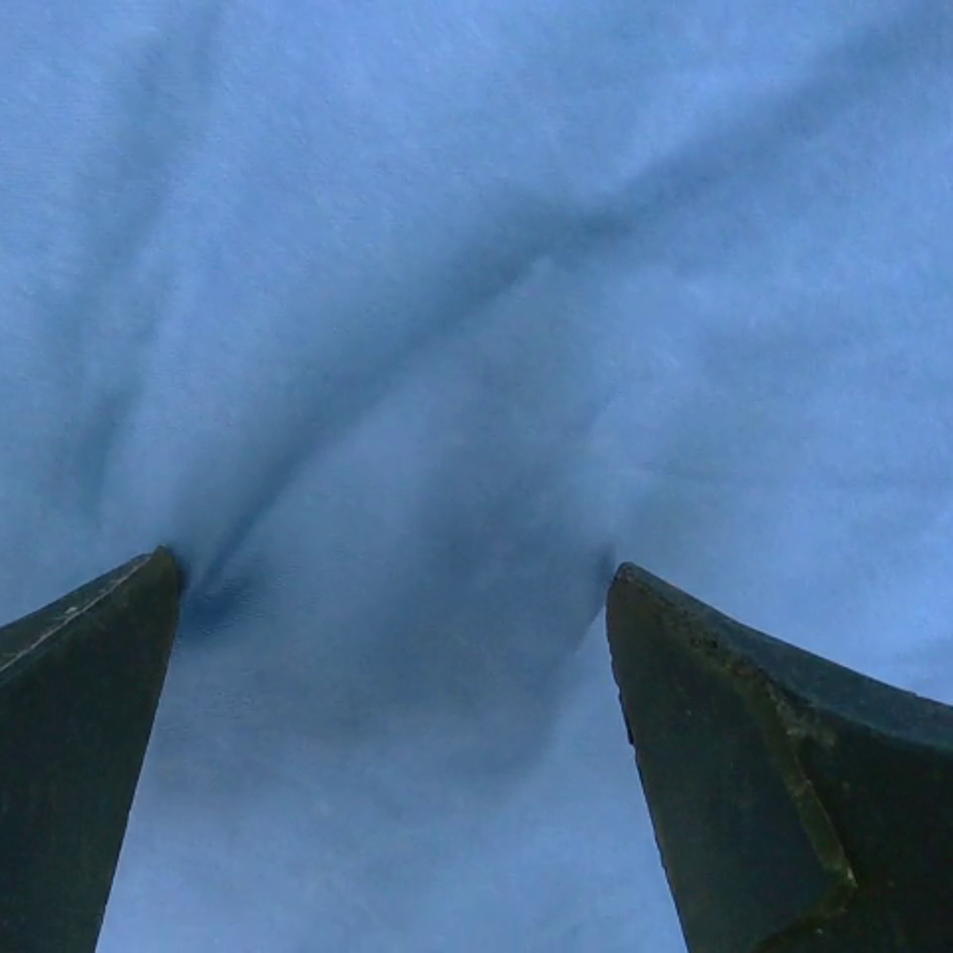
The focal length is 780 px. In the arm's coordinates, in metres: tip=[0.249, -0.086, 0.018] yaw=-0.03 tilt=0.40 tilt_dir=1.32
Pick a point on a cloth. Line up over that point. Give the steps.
Cloth: at (409, 312)
Going straight down, the gripper lands at: (389, 580)
Gap right in the image ≈ 0.003 m
Gap up in the image ≈ 0.052 m
Image right, in the arm's axes = (cos(yaw), sin(yaw)) = (cos(-0.03), sin(-0.03)) = (1.000, -0.030)
Image up, in the arm's axes = (-sin(yaw), cos(yaw)) = (0.030, 1.000)
Move = gap right · image right + gap up · image up = 0.003 · (1.000, -0.030) + 0.052 · (0.030, 1.000) = (0.005, 0.052) m
New position = tip + move = (0.249, -0.086) + (0.005, 0.052) = (0.254, -0.034) m
Length of the move = √(0.005² + 0.052²) = 0.052 m
Lined up already (within 0.02 m)? 0.052 ≥ 0.02, so no
